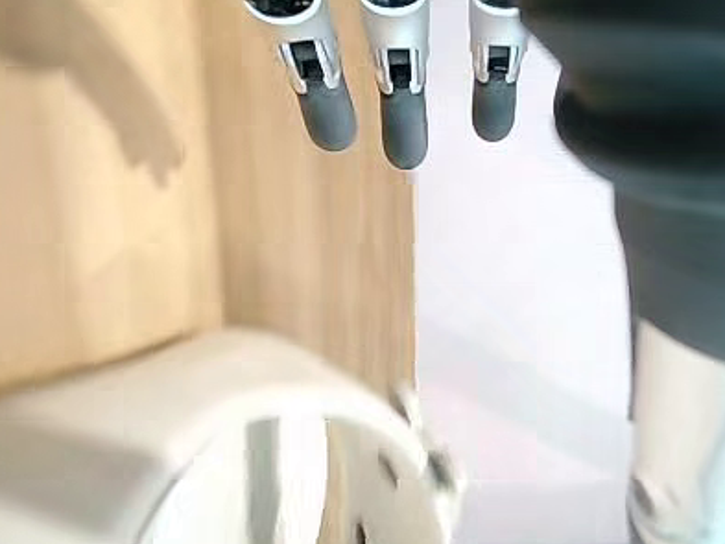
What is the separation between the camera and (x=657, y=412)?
0.070 m

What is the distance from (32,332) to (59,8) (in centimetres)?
6.4

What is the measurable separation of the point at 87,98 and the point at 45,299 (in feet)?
0.140

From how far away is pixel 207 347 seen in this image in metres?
0.159

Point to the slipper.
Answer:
(181, 511)

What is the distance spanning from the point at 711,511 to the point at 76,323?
12.4 cm

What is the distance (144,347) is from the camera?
0.151 metres

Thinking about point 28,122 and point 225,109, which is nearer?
point 28,122

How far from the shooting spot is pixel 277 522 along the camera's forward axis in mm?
193

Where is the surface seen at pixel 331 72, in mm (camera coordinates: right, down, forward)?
(-8, -50, 137)

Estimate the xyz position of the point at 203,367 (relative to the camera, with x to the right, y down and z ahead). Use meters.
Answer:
(-0.039, 0.023, 0.146)

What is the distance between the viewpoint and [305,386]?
15.1cm

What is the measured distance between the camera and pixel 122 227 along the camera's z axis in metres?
0.140

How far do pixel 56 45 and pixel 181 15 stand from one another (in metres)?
0.036

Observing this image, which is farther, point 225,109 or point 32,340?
point 225,109

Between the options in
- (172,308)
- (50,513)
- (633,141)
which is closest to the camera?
(633,141)

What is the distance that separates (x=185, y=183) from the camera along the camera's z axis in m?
0.156

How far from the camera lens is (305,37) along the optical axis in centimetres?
12.8
